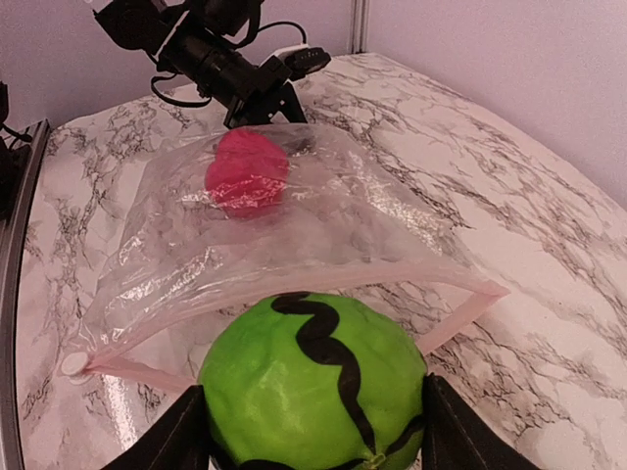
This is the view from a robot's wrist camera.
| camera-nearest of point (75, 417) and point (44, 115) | Point (75, 417) |
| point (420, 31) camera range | 58.1 centimetres |
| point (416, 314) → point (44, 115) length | 72.6 centimetres |
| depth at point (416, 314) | 23.7 centimetres |
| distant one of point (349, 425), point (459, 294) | Point (459, 294) |
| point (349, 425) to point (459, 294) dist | 21.2 centimetres |
